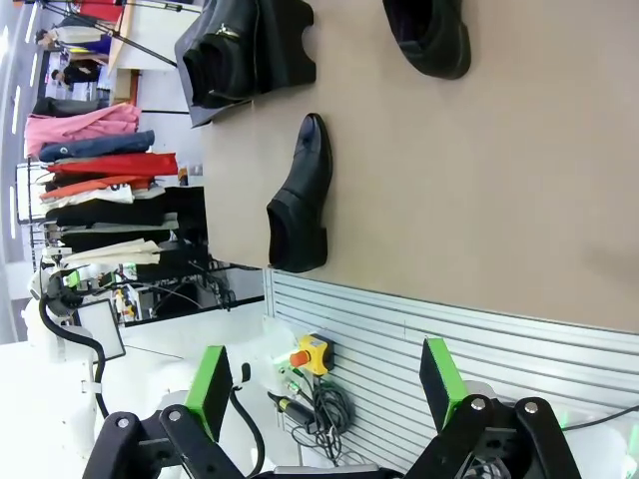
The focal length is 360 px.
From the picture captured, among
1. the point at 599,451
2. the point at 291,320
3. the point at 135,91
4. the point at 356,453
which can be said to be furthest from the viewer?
the point at 135,91

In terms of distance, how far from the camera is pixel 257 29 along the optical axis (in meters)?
0.545

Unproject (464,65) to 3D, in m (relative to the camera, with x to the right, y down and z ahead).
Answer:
(0.176, -0.219, 0.378)

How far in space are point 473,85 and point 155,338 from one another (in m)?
1.225

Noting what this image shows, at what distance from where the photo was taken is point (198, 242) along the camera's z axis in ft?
9.596

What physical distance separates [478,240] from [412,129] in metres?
0.176

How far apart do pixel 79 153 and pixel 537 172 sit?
1.889 meters

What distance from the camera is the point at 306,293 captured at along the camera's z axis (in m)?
0.932

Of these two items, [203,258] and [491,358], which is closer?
[491,358]

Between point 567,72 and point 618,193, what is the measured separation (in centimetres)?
14.0

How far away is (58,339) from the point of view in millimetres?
678

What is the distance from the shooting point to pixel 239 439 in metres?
1.096

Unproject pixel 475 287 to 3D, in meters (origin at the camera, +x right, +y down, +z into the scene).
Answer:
(0.197, 0.053, 0.428)

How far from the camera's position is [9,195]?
3.919 meters

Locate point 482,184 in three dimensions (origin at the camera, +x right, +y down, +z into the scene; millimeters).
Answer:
(197, -75, 404)

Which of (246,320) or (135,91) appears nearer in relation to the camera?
(246,320)

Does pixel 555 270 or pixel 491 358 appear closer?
pixel 555 270

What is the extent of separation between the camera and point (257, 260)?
2.709ft

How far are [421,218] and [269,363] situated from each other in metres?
0.606

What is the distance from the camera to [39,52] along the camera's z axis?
156.04 inches

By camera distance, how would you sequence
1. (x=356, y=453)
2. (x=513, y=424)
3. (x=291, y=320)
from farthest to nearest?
(x=291, y=320) > (x=356, y=453) > (x=513, y=424)

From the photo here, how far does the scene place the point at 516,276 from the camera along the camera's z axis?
38.4 cm

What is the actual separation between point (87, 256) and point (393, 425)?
1.790m
